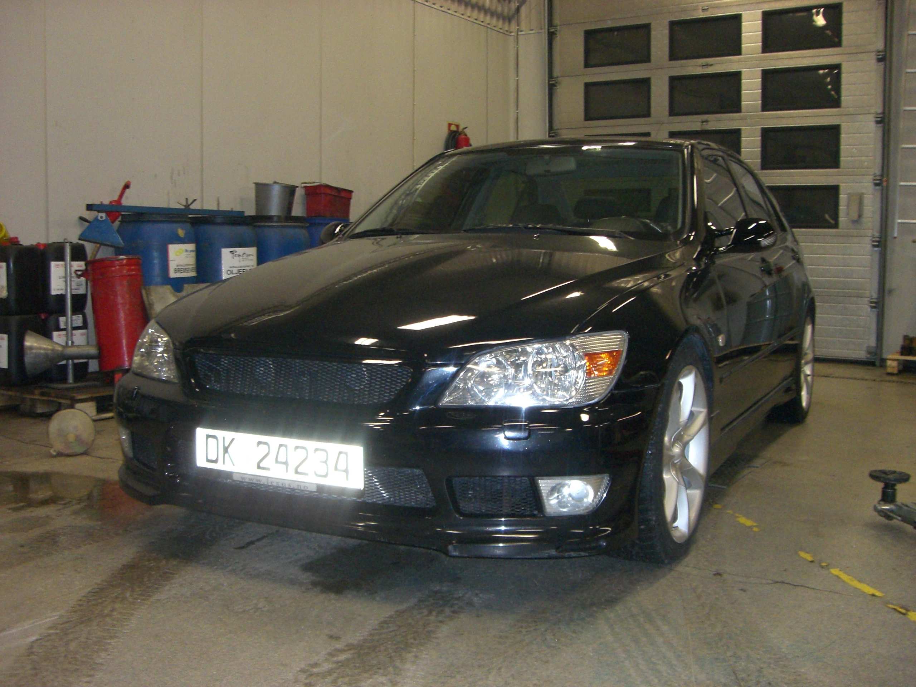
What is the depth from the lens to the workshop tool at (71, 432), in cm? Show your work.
Edges: (48, 432), (95, 432)
True size parallel to the image plane ≈ 19.8 cm
Size in pixels = 95 - 48 = 47 px
Focal length ≈ 1000 px
Depth = focal length * true size / size in pixels = 1000 * 19.8 / 47 = 421.3 cm
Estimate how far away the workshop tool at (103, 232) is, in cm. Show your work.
Edges: (78, 237), (120, 237)
True size parallel to the image plane ≈ 21.3 cm
Size in pixels = 120 - 78 = 42 px
Depth = focal length * true size / size in pixels = 1000 * 21.3 / 42 = 507.1 cm
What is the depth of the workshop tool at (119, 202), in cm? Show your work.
Edges: (127, 180), (112, 224)
True size parallel to the image plane ≈ 26.7 cm
Size in pixels = sqrt((127 - 112)^2 + (224 - 180)^2) = 46 px
Depth = focal length * true size / size in pixels = 1000 * 26.7 / 46 = 580.4 cm
